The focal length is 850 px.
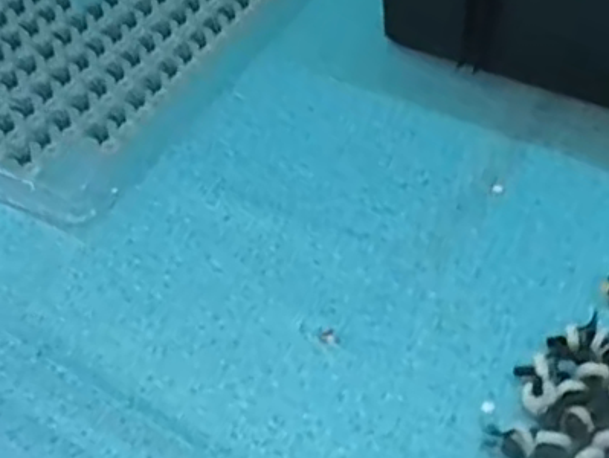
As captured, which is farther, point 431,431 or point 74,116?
point 74,116

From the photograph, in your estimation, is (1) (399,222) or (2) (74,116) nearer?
(1) (399,222)

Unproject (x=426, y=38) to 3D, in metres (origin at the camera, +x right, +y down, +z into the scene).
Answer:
(0.072, -0.112, 0.502)

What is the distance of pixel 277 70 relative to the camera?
51.9cm

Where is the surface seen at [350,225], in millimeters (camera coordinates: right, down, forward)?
(23, -2, 427)

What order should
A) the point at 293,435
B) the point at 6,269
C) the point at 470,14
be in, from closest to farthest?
1. the point at 293,435
2. the point at 6,269
3. the point at 470,14

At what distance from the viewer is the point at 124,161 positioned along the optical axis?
1.527ft

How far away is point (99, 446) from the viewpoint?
35.0 cm

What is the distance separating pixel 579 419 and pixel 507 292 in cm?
7.2

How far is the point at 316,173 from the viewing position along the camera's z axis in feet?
1.490

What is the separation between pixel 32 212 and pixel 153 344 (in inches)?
4.35

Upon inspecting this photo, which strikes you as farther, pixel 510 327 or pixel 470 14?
pixel 470 14

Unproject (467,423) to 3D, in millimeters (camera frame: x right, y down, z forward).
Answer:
(65, 78, 353)

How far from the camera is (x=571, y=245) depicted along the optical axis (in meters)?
0.413

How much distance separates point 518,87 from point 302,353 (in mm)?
219

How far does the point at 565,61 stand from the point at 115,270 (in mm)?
266

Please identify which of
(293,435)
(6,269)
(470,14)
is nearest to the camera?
(293,435)

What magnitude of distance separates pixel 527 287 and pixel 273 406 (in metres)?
0.129

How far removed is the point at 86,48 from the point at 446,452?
345mm

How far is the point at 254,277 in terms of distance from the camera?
40.8 cm

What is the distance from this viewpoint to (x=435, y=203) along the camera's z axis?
434 mm

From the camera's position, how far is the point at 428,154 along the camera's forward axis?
46.0cm

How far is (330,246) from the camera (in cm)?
41.8
